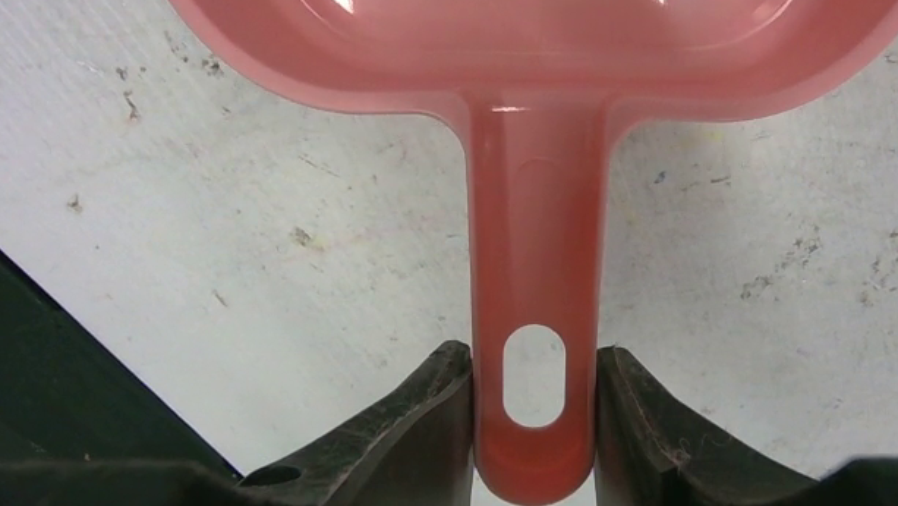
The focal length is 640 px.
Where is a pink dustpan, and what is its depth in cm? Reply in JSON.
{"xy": [548, 34], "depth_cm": 13.6}
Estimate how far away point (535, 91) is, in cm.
11.3
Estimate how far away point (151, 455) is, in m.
0.266
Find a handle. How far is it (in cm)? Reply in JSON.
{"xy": [535, 145], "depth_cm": 11.5}
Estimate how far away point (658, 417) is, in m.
0.094
